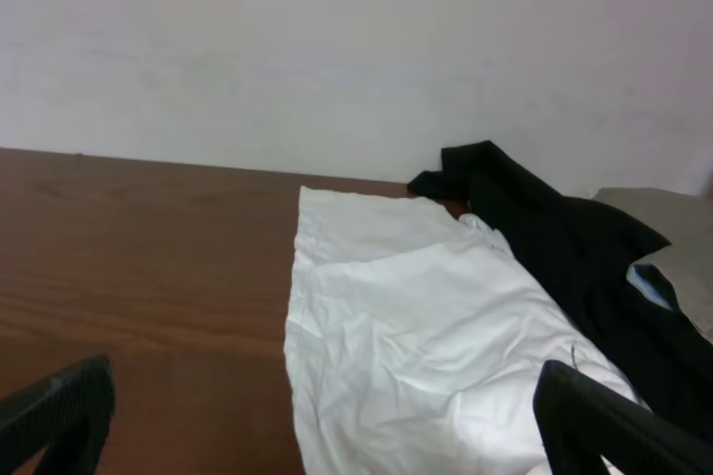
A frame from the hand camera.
required lateral move for the black cloth seen at (x=576, y=239) = right
the black cloth seen at (x=576, y=239) offset from the fingertips along pointing direction (mm) = 315
